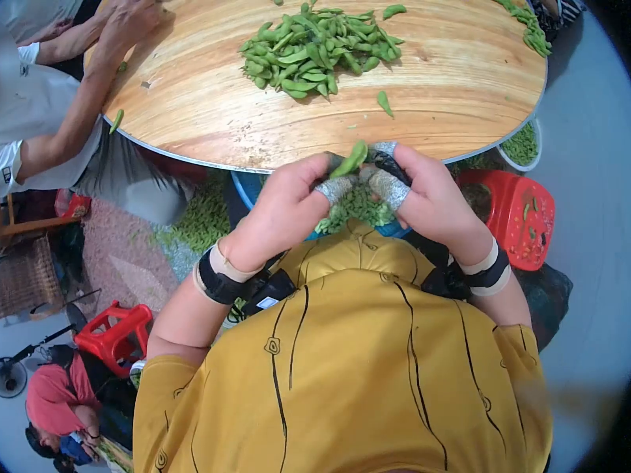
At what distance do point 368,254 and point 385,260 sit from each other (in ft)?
0.079

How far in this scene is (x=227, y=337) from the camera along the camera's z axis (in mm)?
195

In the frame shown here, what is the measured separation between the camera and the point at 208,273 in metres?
0.219

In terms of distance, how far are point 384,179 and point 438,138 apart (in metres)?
0.144

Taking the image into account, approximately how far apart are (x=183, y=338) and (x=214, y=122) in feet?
0.907

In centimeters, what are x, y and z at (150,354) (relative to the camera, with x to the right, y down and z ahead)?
(-19.4, 14.6, 21.7)

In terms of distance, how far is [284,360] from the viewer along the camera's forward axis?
0.165 metres

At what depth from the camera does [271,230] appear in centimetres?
20.3

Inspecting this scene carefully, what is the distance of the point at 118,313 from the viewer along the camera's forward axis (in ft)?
3.856

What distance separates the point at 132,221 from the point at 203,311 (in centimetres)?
127.9

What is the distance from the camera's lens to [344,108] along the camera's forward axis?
0.268 metres

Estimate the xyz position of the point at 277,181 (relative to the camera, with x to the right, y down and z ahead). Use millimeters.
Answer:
(-32, -48, 207)

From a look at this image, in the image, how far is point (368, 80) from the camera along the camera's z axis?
0.262 meters

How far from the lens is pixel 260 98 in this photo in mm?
268

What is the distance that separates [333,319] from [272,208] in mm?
108

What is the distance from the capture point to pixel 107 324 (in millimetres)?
1116

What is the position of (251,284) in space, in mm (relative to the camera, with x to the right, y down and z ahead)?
(-66, 50, 241)
